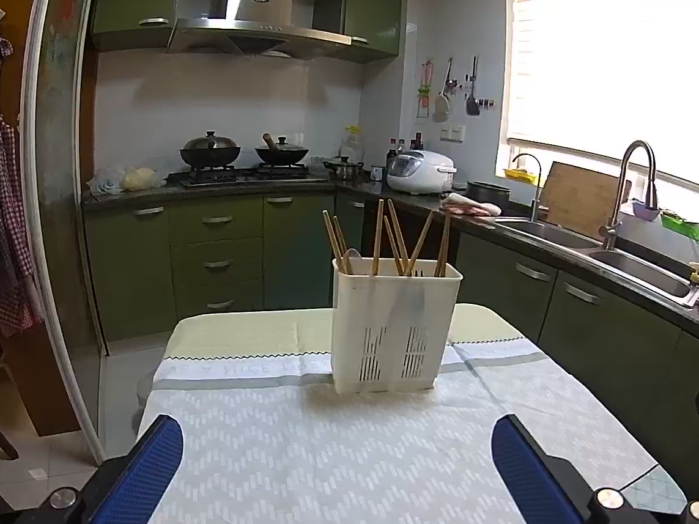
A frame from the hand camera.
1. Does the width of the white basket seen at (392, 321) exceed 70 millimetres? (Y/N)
Y
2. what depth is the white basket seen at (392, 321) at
The depth is 422 millimetres.
